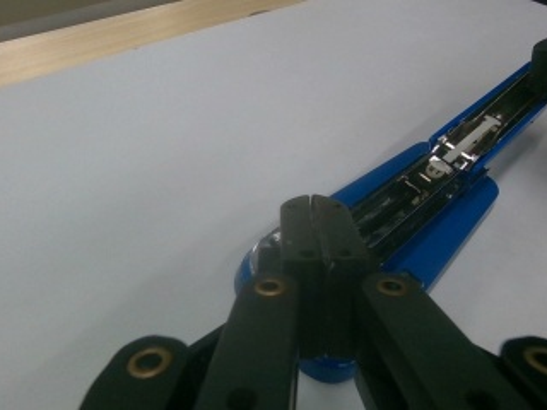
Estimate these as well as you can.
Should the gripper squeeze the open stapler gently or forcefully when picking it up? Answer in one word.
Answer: Gently
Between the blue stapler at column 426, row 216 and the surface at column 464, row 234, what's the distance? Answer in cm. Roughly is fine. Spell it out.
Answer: three centimetres
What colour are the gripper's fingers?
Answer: Black
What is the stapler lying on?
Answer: A white surface
